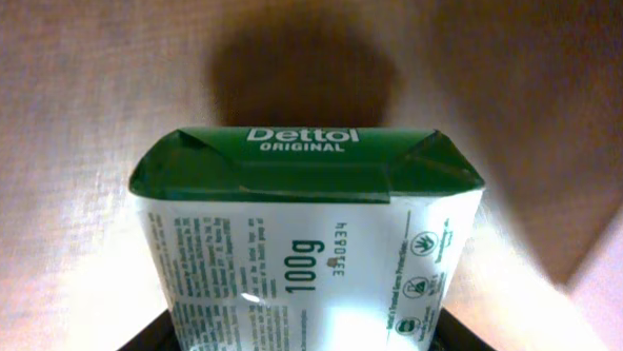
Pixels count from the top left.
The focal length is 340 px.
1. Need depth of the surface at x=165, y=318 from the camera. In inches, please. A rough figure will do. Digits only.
3
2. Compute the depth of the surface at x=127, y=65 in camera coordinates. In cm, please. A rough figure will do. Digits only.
7
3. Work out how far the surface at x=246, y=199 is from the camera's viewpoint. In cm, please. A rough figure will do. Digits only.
5
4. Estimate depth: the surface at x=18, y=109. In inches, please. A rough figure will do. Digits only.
3
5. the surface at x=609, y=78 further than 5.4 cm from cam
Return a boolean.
true
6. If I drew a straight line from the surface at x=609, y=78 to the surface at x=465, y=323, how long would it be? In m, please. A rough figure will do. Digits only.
0.09
